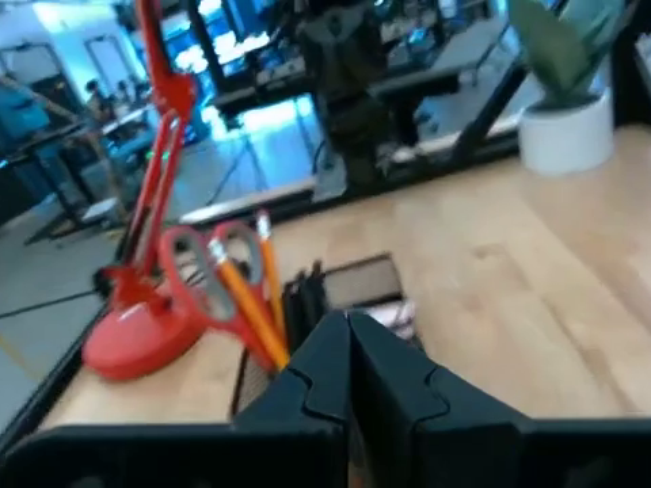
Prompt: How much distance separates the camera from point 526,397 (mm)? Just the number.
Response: 292

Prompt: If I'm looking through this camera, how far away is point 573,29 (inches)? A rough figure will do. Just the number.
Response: 18

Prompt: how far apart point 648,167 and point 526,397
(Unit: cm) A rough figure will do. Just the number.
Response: 35

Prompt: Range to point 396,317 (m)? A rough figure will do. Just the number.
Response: 0.38

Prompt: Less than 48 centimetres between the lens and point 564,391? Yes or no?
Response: yes

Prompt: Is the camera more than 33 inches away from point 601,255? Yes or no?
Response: no

